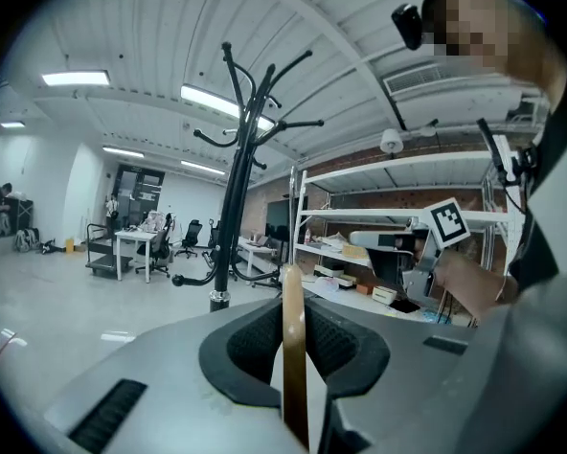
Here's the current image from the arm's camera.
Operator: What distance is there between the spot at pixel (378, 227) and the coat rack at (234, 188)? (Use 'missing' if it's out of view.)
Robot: 1.83 m.
